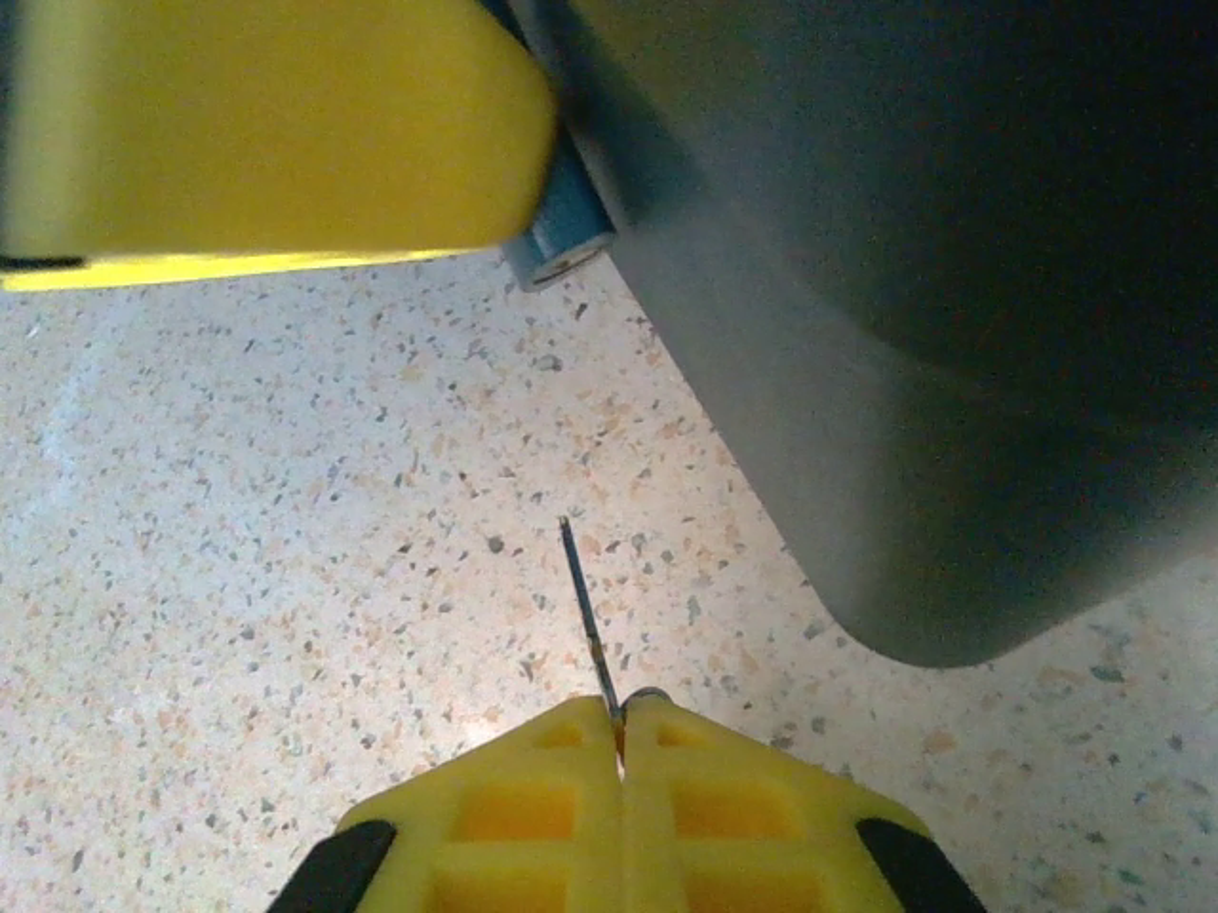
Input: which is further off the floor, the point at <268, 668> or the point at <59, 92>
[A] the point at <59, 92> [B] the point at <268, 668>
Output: [A]
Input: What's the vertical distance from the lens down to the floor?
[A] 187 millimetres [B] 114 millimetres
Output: [B]
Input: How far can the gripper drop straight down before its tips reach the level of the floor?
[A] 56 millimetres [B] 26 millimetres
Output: [B]
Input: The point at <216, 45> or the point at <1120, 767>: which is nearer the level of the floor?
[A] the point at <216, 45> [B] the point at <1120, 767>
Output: [B]
